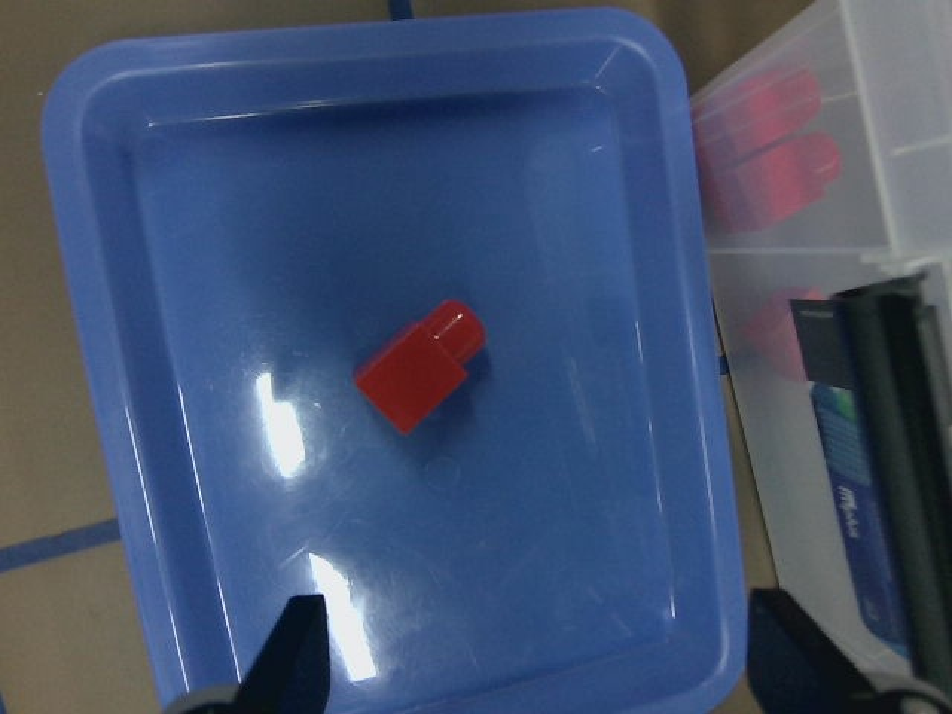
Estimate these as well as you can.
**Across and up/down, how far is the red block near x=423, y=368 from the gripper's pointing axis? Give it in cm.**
To center the red block near x=423, y=368 on the tool axis, the gripper moves 3.6 centimetres to the left and 4.1 centimetres up.

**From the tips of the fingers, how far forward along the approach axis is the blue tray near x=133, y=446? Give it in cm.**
About 9.8 centimetres, forward only.

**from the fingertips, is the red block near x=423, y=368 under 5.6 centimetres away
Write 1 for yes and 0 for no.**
0

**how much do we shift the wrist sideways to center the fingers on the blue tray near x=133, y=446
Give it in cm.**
For the blue tray near x=133, y=446: 14.2 centimetres to the left.

